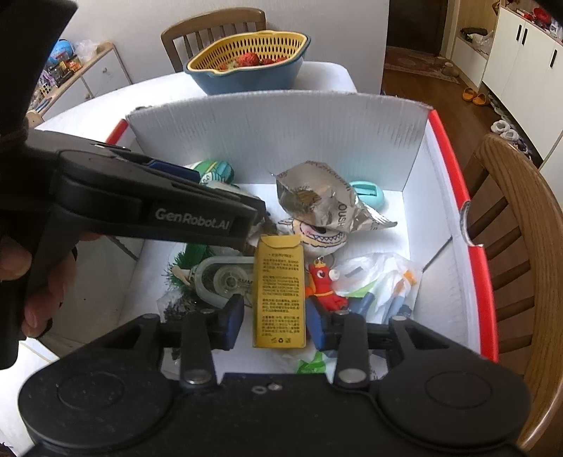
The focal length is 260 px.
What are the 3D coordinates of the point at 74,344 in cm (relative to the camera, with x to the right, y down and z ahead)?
(-16.5, 8.5, 15.3)

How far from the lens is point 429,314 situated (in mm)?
158

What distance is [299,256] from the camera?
6.79 inches

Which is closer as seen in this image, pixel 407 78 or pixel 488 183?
pixel 488 183

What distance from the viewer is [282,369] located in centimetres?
18.5

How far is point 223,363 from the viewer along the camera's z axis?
0.192 meters

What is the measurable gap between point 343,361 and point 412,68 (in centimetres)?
265.8

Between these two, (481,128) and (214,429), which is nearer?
(214,429)

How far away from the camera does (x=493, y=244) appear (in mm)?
320

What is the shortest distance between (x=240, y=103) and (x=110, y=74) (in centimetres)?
126.0

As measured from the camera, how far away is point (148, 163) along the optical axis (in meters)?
0.163

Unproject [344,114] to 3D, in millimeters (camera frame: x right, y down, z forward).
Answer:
(55, -101, 189)

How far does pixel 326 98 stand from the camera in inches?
7.06

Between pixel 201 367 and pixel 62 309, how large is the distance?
0.560 ft

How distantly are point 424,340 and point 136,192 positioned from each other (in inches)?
4.34

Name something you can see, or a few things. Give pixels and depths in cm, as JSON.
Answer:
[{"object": "silver snack bag", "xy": [317, 200], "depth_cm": 18.2}, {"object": "tape dispenser", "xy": [225, 279], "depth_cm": 19.3}, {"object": "red toy", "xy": [322, 281], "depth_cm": 18.1}, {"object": "yellow carton", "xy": [280, 291], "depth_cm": 16.3}, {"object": "box", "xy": [282, 133], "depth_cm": 21.6}]

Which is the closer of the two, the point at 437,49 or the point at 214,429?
the point at 214,429

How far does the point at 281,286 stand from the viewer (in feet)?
0.538
